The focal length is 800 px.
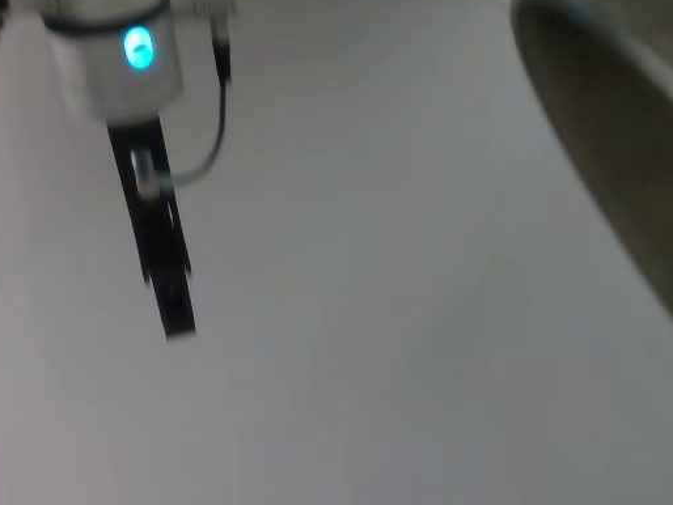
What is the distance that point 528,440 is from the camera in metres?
0.519

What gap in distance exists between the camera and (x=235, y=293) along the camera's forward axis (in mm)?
589

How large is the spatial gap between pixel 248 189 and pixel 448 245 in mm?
160

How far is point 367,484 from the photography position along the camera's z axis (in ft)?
1.735

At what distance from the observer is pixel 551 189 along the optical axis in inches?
22.59

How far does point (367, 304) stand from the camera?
1.868 ft

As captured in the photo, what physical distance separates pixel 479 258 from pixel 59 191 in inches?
13.22

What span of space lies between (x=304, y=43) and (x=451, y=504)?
0.369 meters

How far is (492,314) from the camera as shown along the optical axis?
1.806 ft

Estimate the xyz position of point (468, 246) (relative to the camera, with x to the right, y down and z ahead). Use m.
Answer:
(0.094, -0.004, 0.570)

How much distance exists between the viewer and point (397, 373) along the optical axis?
54.9cm

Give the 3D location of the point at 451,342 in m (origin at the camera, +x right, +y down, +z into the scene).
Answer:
(0.079, 0.062, 0.550)

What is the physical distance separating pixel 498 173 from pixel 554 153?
0.138 ft

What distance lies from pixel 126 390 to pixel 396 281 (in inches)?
8.32

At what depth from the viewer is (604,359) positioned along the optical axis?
527 mm

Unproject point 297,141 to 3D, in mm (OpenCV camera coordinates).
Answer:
(-30, -86, 620)

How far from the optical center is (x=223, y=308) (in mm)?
588

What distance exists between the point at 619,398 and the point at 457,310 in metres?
0.118
